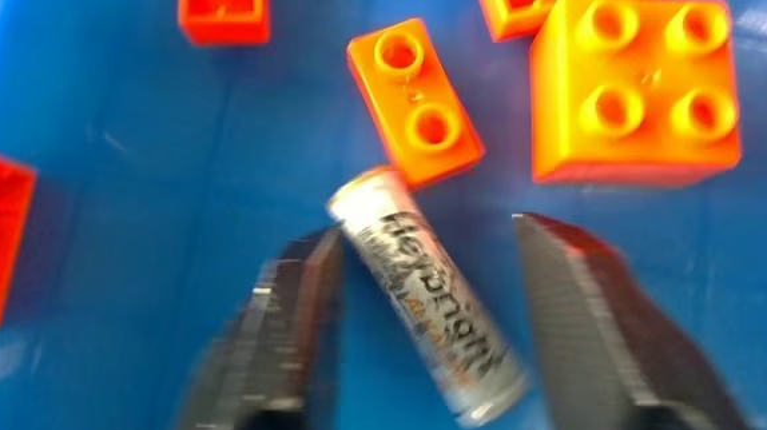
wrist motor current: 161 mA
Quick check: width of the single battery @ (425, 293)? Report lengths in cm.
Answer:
about 1.3 centimeters
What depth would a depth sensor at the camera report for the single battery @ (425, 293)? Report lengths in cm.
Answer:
about 9.2 centimeters
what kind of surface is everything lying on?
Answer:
a smooth, shiny blue surface
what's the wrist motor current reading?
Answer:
161 mA
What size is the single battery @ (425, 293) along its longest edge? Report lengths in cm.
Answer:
about 4.8 centimeters
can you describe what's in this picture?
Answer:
a pale heybright alkaline battery lies near the middle, with one end by an orange two-stud toy brick. a chunkier four-stud brick is at the upper right, and bits of other orange and red bricks show at the edges. two dark, blurry gripper jaws reach in from the bottom.
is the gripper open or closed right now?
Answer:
it's open, with a gap between the jaws.
